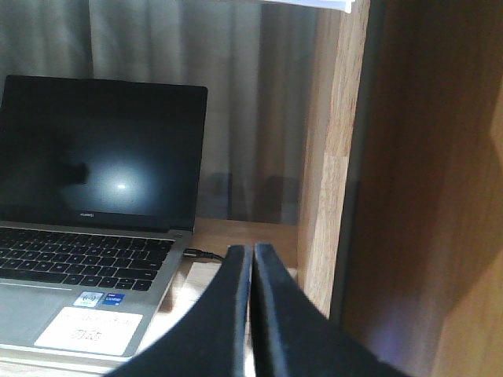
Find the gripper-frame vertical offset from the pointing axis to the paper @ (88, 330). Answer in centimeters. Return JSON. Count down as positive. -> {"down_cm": 18.5}
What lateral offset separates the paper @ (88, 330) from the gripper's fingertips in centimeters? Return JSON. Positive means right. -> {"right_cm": -14.6}
